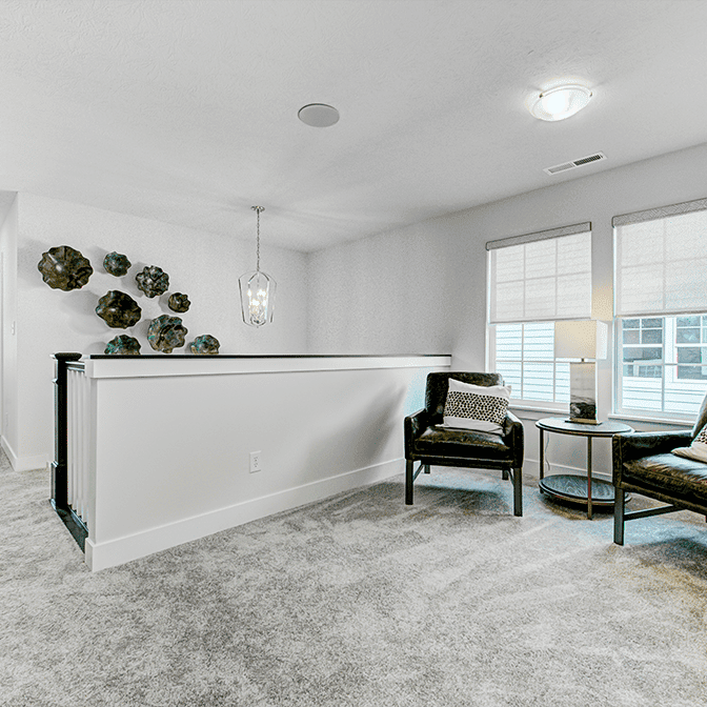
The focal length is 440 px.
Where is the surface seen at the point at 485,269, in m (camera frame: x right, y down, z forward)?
(1.24, -0.78, 4.08)

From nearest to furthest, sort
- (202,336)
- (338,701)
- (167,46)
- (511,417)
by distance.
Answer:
(338,701), (167,46), (511,417), (202,336)

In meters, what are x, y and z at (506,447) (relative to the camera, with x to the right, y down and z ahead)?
(0.99, 0.61, 2.82)

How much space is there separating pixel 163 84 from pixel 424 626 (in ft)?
9.20

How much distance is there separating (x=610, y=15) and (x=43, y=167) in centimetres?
371

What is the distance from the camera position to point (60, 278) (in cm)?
382

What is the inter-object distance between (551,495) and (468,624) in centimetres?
161

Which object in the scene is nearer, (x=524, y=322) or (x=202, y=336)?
(x=524, y=322)

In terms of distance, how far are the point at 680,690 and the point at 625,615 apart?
385 millimetres

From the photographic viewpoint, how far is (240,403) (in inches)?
104

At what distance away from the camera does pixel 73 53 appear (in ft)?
6.66

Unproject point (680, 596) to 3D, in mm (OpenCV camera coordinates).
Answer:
(1398, 1038, 1866)

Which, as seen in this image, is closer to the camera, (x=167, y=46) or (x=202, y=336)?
(x=167, y=46)

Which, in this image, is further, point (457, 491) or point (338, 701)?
point (457, 491)

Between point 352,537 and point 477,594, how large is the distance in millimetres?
781

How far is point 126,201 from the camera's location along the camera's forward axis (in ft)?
13.2

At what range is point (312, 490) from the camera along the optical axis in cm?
304

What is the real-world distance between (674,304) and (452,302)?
1804mm

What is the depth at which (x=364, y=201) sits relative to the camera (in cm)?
407

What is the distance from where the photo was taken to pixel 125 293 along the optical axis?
171 inches

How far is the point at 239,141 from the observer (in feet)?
9.51

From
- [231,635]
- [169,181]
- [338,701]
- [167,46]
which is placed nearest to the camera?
[338,701]

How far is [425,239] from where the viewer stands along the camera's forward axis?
4.59 m
